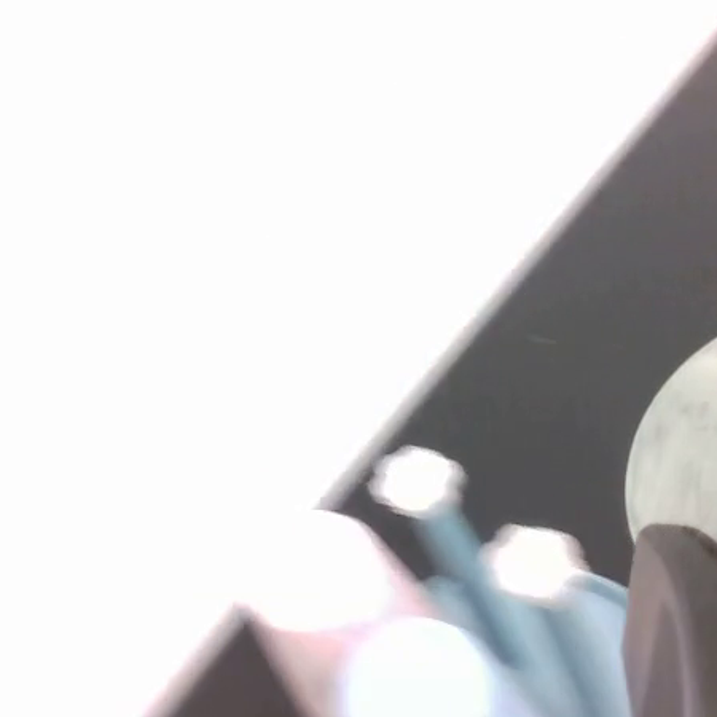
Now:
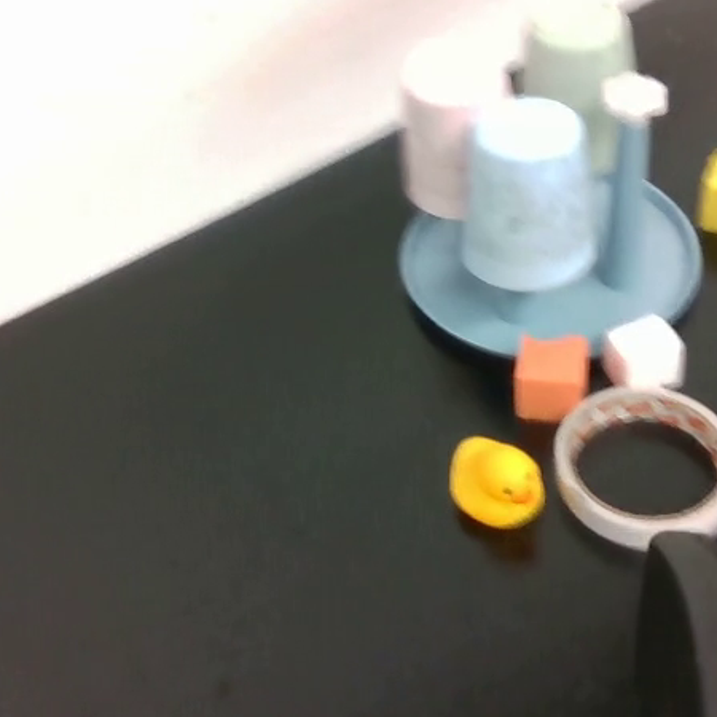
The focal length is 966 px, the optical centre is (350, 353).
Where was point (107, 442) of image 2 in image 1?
out of view
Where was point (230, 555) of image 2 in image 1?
out of view
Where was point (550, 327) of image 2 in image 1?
out of view
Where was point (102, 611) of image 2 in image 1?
out of view
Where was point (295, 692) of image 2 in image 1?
out of view
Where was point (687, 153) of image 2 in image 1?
[592, 507]
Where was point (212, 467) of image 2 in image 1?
out of view
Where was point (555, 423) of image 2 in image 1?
out of view
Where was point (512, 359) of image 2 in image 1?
out of view
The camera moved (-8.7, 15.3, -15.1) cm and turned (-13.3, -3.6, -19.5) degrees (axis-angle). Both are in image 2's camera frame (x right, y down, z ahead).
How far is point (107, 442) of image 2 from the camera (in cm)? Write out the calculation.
Match in image 1: out of view, so can't triangulate
Depth by eye ≈ 58.0 cm
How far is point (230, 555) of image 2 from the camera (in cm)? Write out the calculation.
Match in image 1: out of view, so can't triangulate
Depth by eye ≈ 51.7 cm
